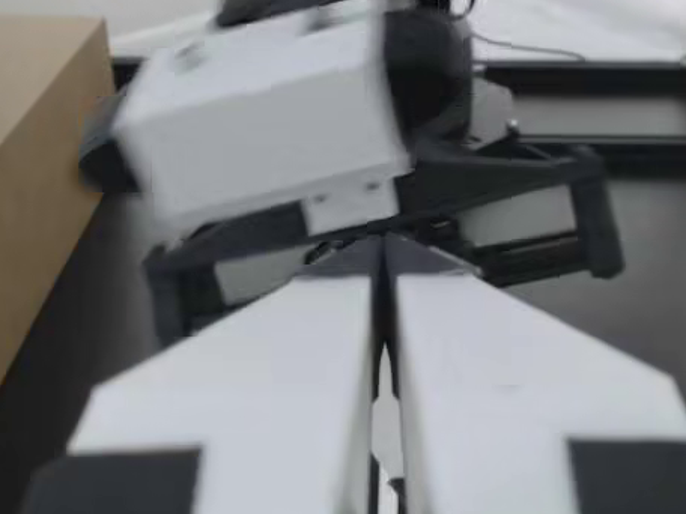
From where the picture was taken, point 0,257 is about 55.2 centimetres away.
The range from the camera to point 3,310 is 56.0 centimetres.
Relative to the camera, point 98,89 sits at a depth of 71.0 centimetres.
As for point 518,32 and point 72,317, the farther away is point 518,32.
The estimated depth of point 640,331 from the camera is 58.4 centimetres.
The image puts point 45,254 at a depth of 62.2 centimetres.
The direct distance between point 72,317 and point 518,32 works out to 58.6 centimetres.
